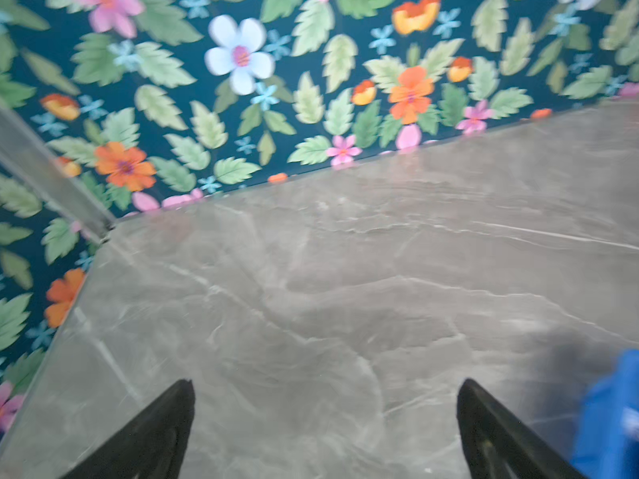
**Along the camera's optical axis, how much farther is the spot at pixel (372, 225) than the spot at pixel (193, 459)?
(A) 3.6 centimetres
(B) 7.0 centimetres
(C) 13.7 centimetres**
C

**Please compare the spot at pixel (532, 69) and the spot at pixel (390, 409) and say which is nearer to the camera.
(A) the spot at pixel (532, 69)
(B) the spot at pixel (390, 409)**
B

**Distance, the spot at pixel (532, 69) to the spot at pixel (505, 26)?
(A) 9.1 centimetres
(B) 13.8 centimetres
(C) 6.0 centimetres
(D) 21.0 centimetres**
A

**the spot at pixel (575, 161) further than 100 centimetres from cam
(A) Yes
(B) No**
B

**Tell me the distance from the viewpoint to the spot at pixel (347, 427).
(A) 7.0 centimetres
(B) 12.8 centimetres
(C) 43.0 centimetres
(D) 23.5 centimetres**
D

**How far off is the spot at pixel (505, 26) from whoever took this picture?
(A) 39.5 centimetres
(B) 68.3 centimetres**
A

